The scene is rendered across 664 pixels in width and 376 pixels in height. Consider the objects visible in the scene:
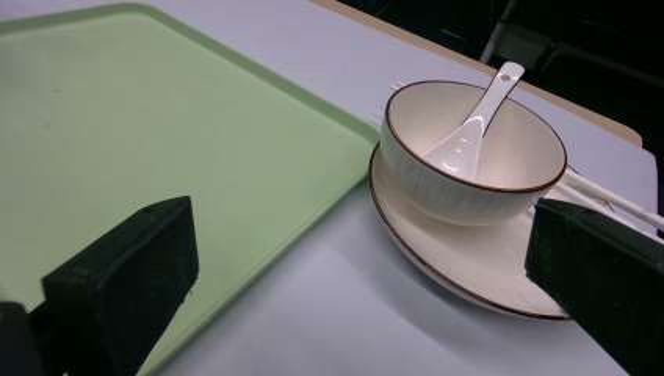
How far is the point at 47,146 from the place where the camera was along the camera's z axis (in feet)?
0.80

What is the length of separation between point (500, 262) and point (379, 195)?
89mm

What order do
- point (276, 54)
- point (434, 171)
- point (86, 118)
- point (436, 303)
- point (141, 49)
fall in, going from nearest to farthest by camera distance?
point (434, 171) < point (436, 303) < point (86, 118) < point (141, 49) < point (276, 54)

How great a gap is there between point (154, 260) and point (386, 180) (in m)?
0.18

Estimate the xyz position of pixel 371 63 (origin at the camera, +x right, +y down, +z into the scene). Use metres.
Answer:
(0.050, -0.154, 0.422)

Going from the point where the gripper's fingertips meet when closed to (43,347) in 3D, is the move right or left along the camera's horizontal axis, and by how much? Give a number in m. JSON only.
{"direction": "left", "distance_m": 0.051}

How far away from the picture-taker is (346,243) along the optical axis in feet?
0.74

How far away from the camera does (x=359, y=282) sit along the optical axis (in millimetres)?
208

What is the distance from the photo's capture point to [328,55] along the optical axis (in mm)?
418

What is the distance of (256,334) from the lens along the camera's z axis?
177mm

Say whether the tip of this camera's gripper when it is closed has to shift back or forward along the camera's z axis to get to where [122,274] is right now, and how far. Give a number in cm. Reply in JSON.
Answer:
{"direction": "back", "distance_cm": 5.4}

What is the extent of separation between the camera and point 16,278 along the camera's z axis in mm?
177

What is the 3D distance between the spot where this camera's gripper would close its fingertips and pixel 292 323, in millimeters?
103

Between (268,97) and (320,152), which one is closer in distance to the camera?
(320,152)

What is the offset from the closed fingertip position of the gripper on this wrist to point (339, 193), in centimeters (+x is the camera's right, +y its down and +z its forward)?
(-0.3, -0.2, 13.8)

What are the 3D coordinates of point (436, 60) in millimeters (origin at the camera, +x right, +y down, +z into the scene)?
(141, -171, 457)

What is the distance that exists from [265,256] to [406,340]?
94 millimetres

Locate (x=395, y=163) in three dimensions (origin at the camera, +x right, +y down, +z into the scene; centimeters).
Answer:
(3.9, -1.5, 20.9)

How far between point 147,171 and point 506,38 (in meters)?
1.62

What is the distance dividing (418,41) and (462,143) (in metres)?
0.35

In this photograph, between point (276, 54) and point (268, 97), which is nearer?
point (268, 97)

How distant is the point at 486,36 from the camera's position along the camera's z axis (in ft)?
5.69

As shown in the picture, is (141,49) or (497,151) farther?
(141,49)

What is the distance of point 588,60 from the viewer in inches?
45.14

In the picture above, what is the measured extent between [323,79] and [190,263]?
0.33 meters

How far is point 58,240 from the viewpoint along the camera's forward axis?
0.20m

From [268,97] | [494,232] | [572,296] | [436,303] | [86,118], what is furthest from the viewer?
[268,97]
